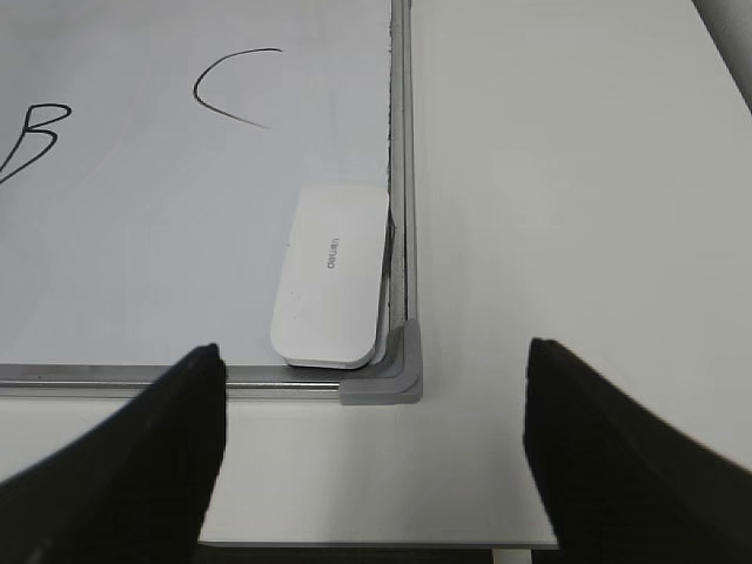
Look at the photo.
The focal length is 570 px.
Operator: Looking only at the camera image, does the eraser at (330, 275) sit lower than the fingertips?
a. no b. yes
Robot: a
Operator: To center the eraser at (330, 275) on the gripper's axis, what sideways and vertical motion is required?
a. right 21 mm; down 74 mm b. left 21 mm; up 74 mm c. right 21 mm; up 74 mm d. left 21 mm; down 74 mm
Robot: d
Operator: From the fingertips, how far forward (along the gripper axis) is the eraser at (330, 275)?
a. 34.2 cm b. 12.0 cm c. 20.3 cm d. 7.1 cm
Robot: c
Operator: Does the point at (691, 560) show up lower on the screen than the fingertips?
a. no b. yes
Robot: b
